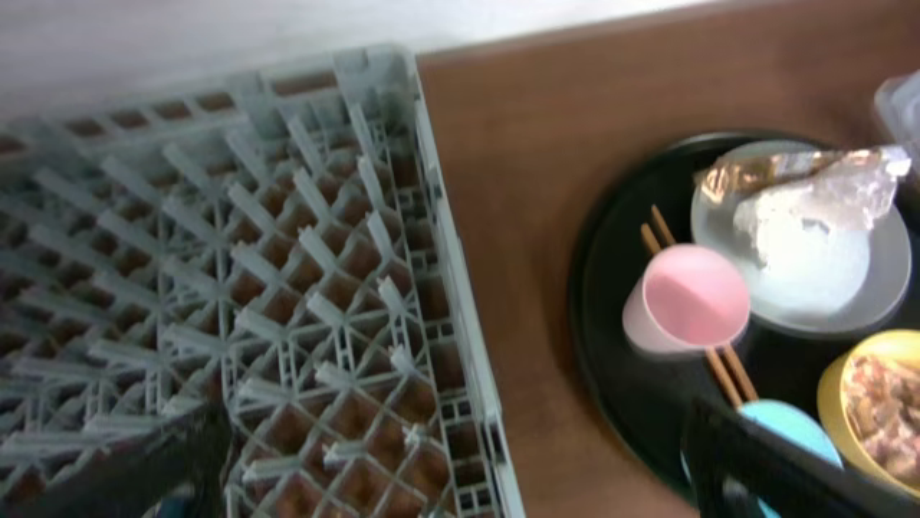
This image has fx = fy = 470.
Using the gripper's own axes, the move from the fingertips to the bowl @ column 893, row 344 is 13.7 inches to the right, 6.0 inches down and 9.2 inches forward.
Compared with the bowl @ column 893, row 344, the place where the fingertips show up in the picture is lower.
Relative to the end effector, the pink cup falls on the right.
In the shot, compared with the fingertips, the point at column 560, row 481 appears lower.
